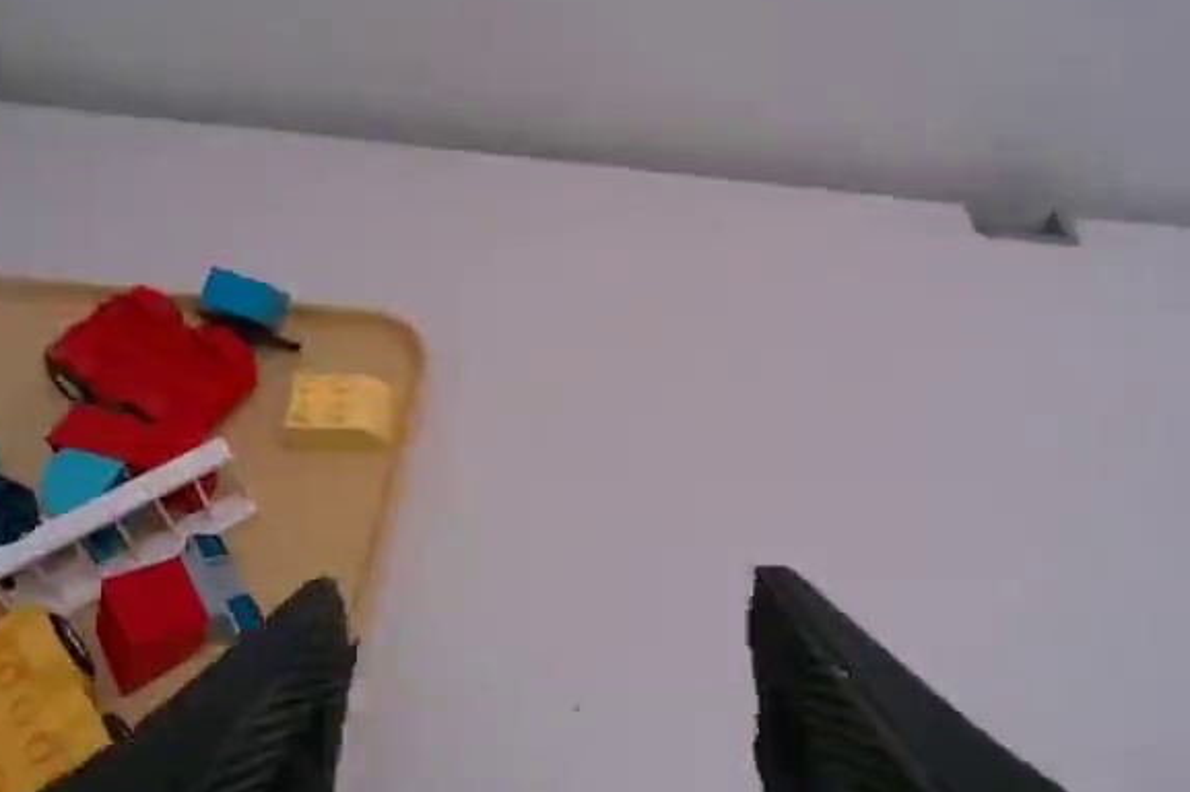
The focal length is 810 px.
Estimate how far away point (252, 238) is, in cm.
48.5
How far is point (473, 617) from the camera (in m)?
0.334
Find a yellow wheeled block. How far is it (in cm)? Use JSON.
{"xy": [1, 714], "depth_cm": 27.6}
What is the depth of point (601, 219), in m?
0.508
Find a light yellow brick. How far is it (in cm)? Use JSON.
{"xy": [341, 409], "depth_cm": 37.6}
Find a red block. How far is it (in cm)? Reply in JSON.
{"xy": [151, 621], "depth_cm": 29.8}
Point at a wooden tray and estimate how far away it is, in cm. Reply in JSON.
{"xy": [390, 442], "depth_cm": 38.5}
